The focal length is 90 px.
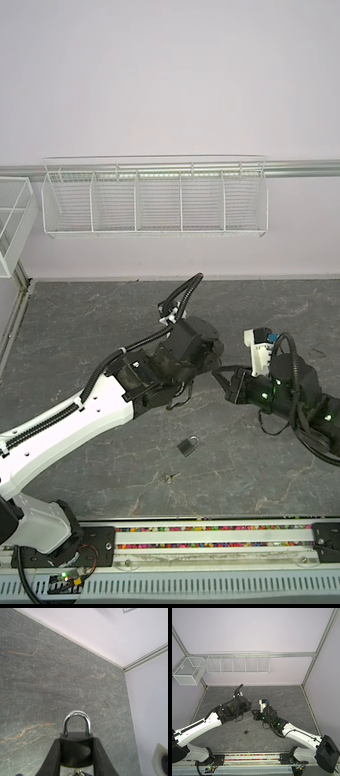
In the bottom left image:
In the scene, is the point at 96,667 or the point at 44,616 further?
the point at 96,667

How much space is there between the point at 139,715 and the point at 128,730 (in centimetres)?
12.6

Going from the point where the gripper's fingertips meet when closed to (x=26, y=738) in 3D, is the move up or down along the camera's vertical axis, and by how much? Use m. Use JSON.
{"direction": "down", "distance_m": 0.081}

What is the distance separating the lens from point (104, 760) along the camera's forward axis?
0.069m

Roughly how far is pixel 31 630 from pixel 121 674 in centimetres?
60.5

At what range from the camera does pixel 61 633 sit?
47.5cm

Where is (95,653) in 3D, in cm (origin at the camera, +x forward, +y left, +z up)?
(59.9, -6.9, 22.5)

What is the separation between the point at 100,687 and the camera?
536 millimetres

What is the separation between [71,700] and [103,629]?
38.6 centimetres

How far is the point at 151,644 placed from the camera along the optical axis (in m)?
0.604

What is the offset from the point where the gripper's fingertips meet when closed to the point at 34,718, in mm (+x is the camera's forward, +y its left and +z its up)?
(201, 153, -33)

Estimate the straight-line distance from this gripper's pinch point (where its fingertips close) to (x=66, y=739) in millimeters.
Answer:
15

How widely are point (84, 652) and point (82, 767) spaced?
1.729 feet

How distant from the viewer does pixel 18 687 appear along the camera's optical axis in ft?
0.957

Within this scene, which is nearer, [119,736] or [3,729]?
[3,729]

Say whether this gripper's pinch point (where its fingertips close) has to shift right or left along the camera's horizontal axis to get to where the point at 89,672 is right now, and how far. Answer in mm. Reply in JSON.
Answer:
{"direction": "right", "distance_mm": 35}

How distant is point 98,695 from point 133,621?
37.5 cm

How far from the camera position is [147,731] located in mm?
577

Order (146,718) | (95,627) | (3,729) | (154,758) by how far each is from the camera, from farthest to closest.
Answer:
(146,718), (95,627), (3,729), (154,758)

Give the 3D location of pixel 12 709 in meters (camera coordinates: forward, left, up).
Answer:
(0.267, 0.217, -0.049)

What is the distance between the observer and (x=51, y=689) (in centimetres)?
35.9

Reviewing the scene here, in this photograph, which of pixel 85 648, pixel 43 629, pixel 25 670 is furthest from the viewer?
pixel 85 648

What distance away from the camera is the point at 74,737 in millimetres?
87

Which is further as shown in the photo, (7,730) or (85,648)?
(85,648)

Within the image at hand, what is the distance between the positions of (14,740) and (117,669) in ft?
2.231

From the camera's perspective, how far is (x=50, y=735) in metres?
0.313

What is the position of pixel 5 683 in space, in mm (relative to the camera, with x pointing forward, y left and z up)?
(272, 248, 26)
